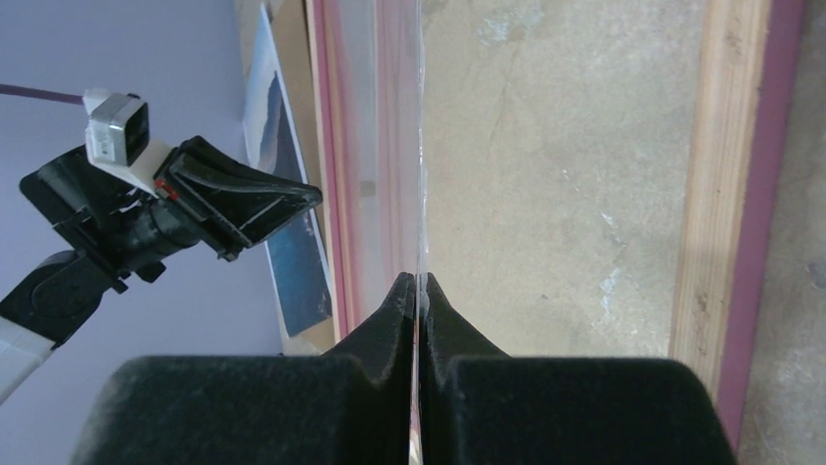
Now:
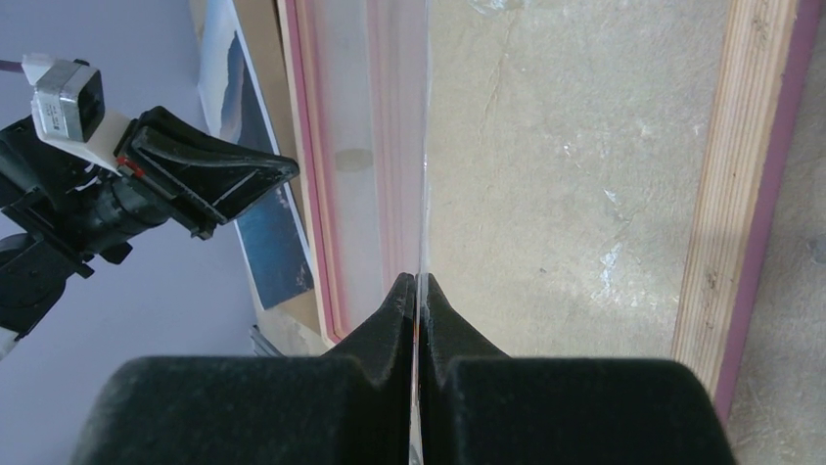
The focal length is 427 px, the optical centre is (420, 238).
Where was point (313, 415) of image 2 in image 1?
on the gripper
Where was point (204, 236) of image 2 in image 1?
[229, 258]
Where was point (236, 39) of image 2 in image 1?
[276, 78]
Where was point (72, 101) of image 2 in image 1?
[120, 128]
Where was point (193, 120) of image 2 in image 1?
[232, 152]
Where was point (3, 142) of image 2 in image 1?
[60, 165]
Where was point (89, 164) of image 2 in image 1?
[133, 188]
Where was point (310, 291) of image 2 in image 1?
[330, 318]
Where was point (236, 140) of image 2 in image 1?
[271, 171]
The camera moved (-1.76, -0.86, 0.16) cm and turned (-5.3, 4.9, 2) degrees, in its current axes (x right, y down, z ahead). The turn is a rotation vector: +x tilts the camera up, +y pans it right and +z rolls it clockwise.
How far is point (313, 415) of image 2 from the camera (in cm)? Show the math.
Match in image 1: it moves with the camera, so can't triangulate
Depth by eye ≈ 3.2 cm
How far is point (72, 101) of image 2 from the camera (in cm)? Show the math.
Match in image 1: (120, 128)
Lens distortion: small
Corrected for the turn = (120, 128) rotated by (5.3, -4.9, -2) degrees = (47, 88)
Parallax in x = 47 − 72 = -25 px
Pixels from centre = 47 − 420 = -373 px
Depth = (focal length × move right − pixels from centre × move ahead) ÷ parallax = (427 × (-1.76) − (-373) × 0.16) ÷ (-25) = (-751.52 − (-59.68)) ÷ (-25) = -691.84 ÷ (-25) = 27.7 cm
